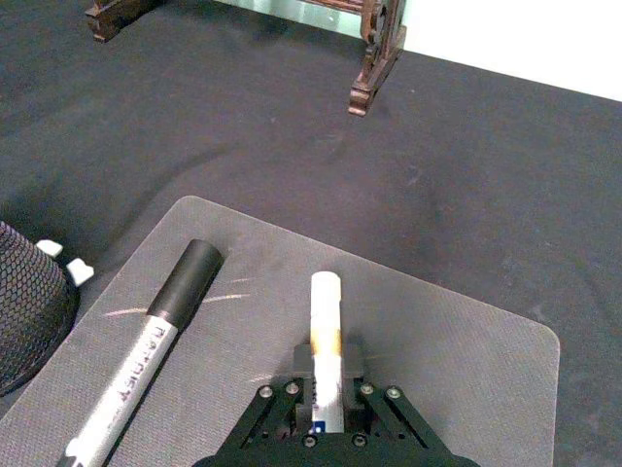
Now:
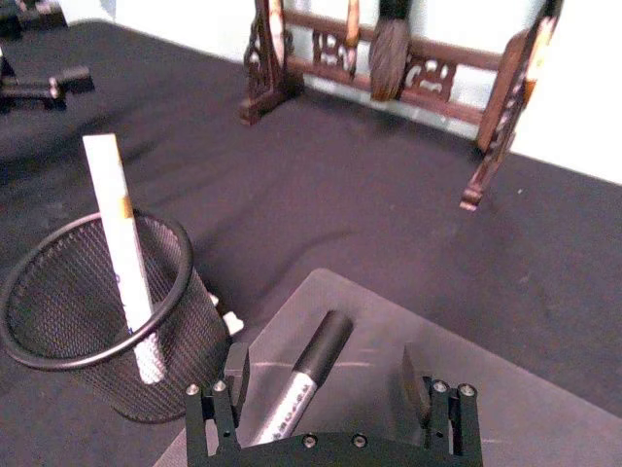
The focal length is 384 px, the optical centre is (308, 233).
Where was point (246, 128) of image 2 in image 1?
[99, 44]
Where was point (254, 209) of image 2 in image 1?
[109, 137]
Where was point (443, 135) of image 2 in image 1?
[334, 37]
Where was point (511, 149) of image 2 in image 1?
[404, 46]
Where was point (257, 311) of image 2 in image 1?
[112, 254]
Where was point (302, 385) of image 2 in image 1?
[156, 331]
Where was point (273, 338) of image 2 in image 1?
[130, 281]
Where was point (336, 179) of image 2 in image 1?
[209, 94]
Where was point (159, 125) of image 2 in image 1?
out of view
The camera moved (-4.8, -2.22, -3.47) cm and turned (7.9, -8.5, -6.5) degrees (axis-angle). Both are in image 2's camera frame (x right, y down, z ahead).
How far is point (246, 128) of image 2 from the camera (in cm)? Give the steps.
Match in image 1: (99, 44)
Lens distortion: small
With the camera's turn undone = (99, 44) rotated by (-7.9, 8.5, 6.5) degrees = (194, 98)
Parallax in x = 194 - 246 = -52 px
Pixels from centre = 194 - 308 = -114 px
Depth = (focal length × move right - pixels from centre × move ahead) / parallax = (384 × (-4.8) - (-114) × (-3.47)) / (-52) = (-1843.2 - 395.58) / (-52) = -2238.78 / (-52) = 43.1 cm
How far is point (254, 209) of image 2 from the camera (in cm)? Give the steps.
Match in image 1: (109, 137)
Lens distortion: small
With the camera's turn undone = (109, 137) rotated by (-7.9, 8.5, 6.5) degrees = (189, 179)
Parallax in x = 189 - 254 = -65 px
Pixels from centre = 189 - 308 = -119 px
Depth = (focal length × move right - pixels from centre × move ahead) / parallax = (384 × (-4.8) - (-119) × (-3.47)) / (-65) = (-1843.2 - 412.93) / (-65) = -2256.13 / (-65) = 34.7 cm
